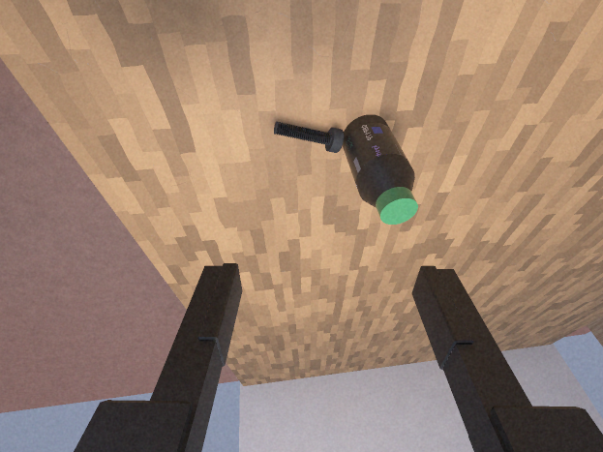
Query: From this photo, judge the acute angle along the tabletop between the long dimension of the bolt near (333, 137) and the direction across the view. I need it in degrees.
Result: approximately 17°
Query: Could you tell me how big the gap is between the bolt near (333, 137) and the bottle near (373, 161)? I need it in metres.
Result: approximately 0.005 meters
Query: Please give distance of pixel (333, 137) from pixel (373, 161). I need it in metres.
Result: approximately 0.053 meters
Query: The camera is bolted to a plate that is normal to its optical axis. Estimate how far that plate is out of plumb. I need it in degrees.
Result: approximately 41°
